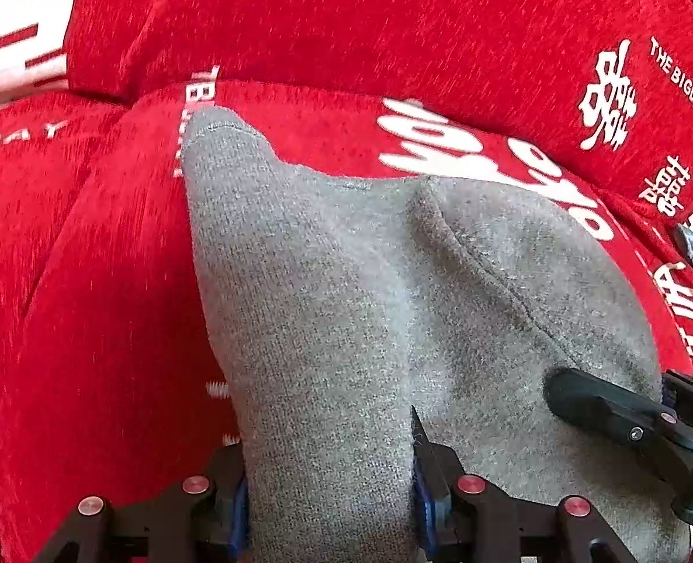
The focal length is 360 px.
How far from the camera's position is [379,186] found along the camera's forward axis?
0.22 m

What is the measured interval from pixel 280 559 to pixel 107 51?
1.477ft

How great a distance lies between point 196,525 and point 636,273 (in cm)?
54.3

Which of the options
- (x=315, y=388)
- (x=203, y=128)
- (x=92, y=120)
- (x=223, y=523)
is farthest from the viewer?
(x=92, y=120)

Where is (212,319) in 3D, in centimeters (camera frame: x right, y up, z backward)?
(-4.4, -1.2, -11.3)

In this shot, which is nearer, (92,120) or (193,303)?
(193,303)

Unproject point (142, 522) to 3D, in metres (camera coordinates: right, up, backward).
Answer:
(-0.047, -0.055, -0.059)

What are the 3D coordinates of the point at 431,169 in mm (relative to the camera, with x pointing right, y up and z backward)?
(80, 106, -323)

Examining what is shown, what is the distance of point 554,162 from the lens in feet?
1.65

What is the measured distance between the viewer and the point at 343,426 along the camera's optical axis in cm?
8.8

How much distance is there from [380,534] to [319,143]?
298 mm

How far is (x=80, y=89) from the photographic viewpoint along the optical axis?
287 mm

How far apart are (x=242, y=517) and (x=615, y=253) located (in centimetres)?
49.5

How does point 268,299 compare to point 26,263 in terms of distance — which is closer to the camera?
point 268,299

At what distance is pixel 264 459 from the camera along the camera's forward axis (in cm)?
8.2

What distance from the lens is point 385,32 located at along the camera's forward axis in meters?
0.33

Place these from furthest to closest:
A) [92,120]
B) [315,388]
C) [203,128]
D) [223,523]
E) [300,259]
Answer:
[92,120]
[203,128]
[300,259]
[315,388]
[223,523]

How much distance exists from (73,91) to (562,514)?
51.4 cm

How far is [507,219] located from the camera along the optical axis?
20.5 centimetres

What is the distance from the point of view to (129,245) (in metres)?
0.19

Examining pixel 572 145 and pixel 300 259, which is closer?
pixel 300 259

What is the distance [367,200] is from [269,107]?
198 millimetres

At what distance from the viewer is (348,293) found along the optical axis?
0.11 meters
